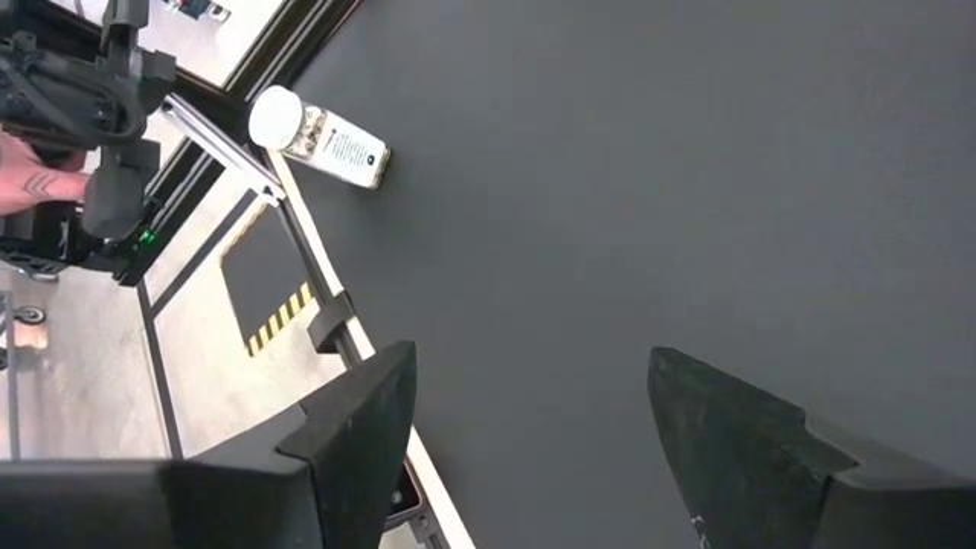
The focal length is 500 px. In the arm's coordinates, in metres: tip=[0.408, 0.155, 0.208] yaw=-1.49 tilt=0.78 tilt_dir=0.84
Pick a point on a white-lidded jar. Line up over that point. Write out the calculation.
White-lidded jar: pixel (293, 127)
Where the gripper would land: (716, 362)
Gap right in the picture ≈ -0.249 m
Gap up in the picture ≈ 0.168 m
Picture right, in the arm's axes = (cos(yaw), sin(yaw)) = (cos(-1.49), sin(-1.49)) = (0.081, -0.997)
Picture up, in the arm's axes = (-sin(yaw), cos(yaw)) = (0.997, 0.081)
Move = gap right × picture right + gap up × picture up = -0.249 × (0.081, -0.997) + 0.168 × (0.997, 0.081) = (0.147, 0.262) m
Target = tip + move = (0.408, 0.155) + (0.147, 0.262) = (0.555, 0.417) m
Distance to move = √(0.147² + 0.262²) = 0.300 m
Already lined up (within 0.02 m)? 0.300 ≥ 0.02, so no
